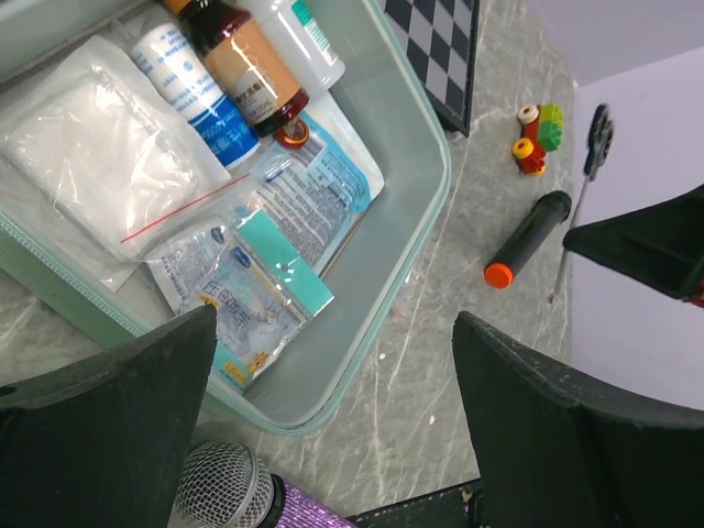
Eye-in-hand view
Measured from the camera, the closer of the surface at (x=459, y=47) and the surface at (x=352, y=292) is the surface at (x=352, y=292).
From where the picture was taken, the surface at (x=669, y=218) is about 27.1 cm away.
From where the picture was taken, the surface at (x=529, y=330) is about 63.4 cm away.
In this image, the depth of the surface at (x=108, y=136) is roughly 21.9 cm.
